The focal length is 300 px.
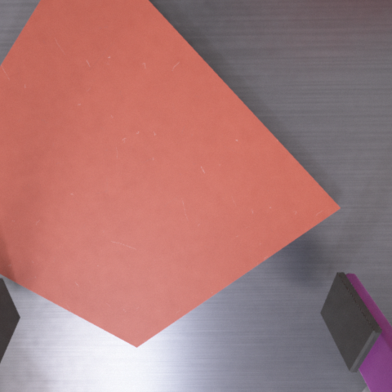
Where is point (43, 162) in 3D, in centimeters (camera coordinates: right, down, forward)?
(-4.1, -0.9, 7.6)

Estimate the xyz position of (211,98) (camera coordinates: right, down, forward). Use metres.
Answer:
(0.004, -0.023, 0.073)

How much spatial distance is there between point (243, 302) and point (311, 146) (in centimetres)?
6.2

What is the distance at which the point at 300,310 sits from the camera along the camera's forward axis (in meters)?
0.120

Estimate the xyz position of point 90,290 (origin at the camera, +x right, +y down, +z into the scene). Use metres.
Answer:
(-0.037, 0.033, 0.102)

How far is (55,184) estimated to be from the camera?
0.263 ft

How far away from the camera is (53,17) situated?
61mm

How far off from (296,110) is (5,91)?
7.1cm

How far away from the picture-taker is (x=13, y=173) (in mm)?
77

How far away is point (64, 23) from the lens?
6.2cm

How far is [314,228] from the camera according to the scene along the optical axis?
0.100 meters

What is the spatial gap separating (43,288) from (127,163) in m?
0.057

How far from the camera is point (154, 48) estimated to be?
6.6cm

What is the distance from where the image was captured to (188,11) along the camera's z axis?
2.58 inches

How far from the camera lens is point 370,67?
0.076m
